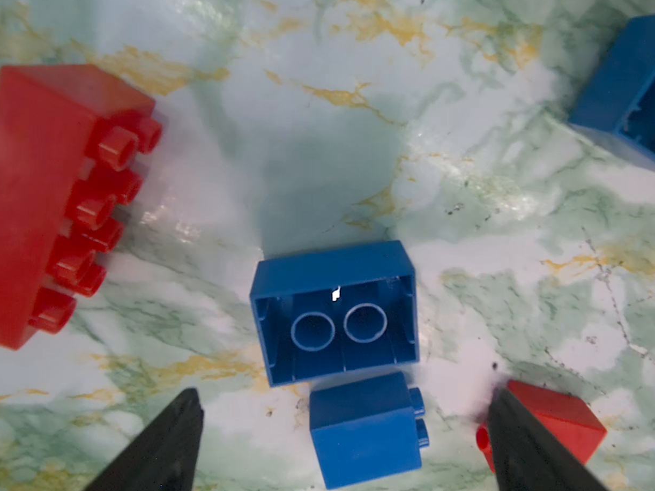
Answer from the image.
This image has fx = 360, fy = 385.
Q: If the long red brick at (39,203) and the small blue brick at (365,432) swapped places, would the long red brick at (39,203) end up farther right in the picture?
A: yes
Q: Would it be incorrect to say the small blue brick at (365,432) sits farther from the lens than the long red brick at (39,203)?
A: no
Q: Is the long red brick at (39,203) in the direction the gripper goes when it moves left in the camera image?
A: yes
